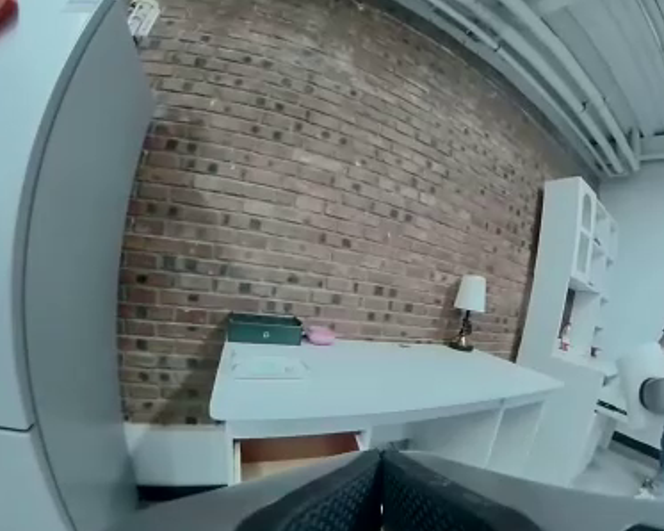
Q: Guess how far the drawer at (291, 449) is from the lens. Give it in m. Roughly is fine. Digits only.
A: 0.58
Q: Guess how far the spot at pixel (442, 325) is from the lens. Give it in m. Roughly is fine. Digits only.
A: 1.36
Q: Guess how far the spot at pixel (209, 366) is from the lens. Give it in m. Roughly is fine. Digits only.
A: 0.98
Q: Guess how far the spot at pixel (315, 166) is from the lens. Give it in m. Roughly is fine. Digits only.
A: 1.13
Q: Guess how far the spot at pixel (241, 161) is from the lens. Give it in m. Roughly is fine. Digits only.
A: 1.04
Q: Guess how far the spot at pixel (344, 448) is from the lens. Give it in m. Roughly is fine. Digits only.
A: 0.62
